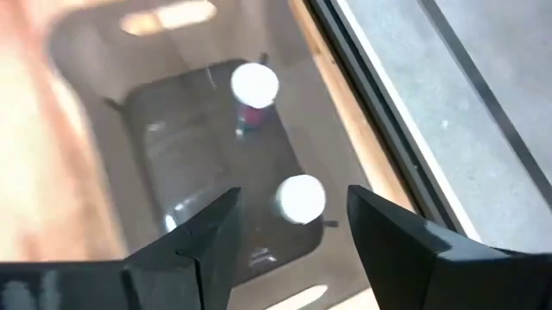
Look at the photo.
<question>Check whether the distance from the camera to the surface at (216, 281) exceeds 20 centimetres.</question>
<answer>No.</answer>
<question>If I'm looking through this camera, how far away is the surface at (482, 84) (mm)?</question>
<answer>1374 millimetres.</answer>
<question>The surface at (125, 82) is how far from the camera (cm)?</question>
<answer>22.9 centimetres.</answer>
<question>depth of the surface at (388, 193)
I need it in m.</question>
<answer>0.238 metres.</answer>
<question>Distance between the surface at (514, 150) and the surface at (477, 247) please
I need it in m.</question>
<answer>1.668 metres.</answer>
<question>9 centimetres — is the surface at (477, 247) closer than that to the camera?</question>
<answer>Yes.</answer>
